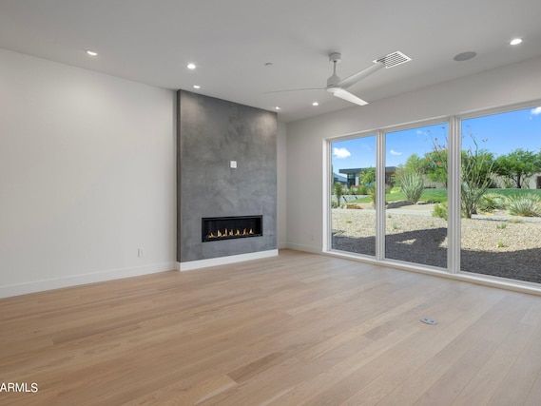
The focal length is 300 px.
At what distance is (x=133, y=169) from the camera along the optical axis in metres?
4.47

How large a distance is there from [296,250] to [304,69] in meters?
3.89

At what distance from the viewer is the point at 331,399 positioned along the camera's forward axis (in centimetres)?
174

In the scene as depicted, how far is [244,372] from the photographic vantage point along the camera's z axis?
202cm

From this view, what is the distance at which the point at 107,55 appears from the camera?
3.61 metres

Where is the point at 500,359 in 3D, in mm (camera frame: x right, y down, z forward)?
(1692, 1153, 2157)

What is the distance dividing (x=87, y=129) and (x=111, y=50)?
1159mm

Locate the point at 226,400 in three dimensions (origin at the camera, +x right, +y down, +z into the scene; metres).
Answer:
(-0.25, 1.16, 1.74)

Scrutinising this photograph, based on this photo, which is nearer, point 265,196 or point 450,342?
point 450,342

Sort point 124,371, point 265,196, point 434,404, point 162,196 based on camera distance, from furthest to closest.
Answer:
point 265,196
point 162,196
point 124,371
point 434,404

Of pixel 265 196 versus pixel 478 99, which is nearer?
pixel 478 99

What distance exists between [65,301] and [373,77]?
190 inches

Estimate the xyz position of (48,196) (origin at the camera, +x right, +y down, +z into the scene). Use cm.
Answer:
(-279, -8, 378)

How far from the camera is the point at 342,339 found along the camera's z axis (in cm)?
246

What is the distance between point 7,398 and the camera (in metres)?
1.77

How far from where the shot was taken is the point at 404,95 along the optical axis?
15.8 feet

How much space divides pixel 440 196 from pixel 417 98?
5.18 ft

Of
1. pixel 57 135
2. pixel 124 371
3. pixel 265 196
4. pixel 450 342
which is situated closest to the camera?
pixel 124 371

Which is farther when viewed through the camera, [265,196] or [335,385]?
[265,196]

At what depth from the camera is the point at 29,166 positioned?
3.65 m

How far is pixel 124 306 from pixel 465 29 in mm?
4574

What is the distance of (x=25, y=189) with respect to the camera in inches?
143

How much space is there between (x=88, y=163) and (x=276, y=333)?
3374 mm
